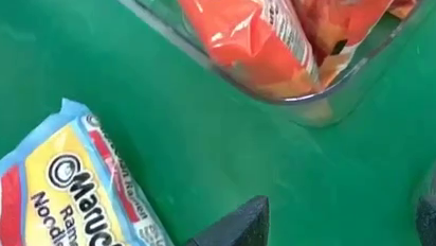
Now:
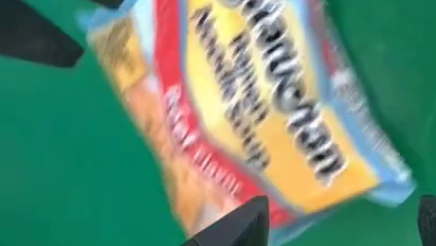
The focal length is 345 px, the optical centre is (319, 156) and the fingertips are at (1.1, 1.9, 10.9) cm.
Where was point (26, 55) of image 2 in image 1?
out of view
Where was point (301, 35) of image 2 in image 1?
[109, 202]
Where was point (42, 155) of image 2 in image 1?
out of view
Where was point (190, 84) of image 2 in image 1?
out of view
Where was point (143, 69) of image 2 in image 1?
out of view
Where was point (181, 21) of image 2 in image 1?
[22, 202]
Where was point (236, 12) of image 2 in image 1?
[63, 193]
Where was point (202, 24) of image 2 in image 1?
[38, 203]
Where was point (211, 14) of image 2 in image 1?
[45, 196]
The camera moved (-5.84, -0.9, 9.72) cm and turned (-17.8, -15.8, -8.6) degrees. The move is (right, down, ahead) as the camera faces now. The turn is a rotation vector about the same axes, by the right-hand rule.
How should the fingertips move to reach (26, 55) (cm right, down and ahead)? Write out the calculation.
In image 1: out of view, so can't triangulate
Estimated depth ≈ 11.6 cm
Right of the camera = (x − centre x) × depth / focal length = (26 − 319) × 11.6 / 345 = -9.9 cm
Down from the camera = (y − centre y) × depth / focal length = (55 − 156) × 11.6 / 345 = -3.4 cm
From the fingertips = (right, down, depth) − fingertips = (-9.9, -3.4, 11.6) − (1.1, 1.9, 10.9) = (-11.0, -5.3, 0.7) cm
Is that point where the fingertips would close? no
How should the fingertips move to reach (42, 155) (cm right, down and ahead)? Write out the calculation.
In image 1: out of view, so can't triangulate
Estimated depth ≈ 23.6 cm
Right of the camera ≈ -19.2 cm
Down from the camera ≈ -0.1 cm
From the fingertips = (right, down, depth) − fingertips = (-19.2, -0.1, 23.6) − (1.1, 1.9, 10.9) = (-20.3, -2.0, 12.7) cm
Is that point where the fingertips would close? no
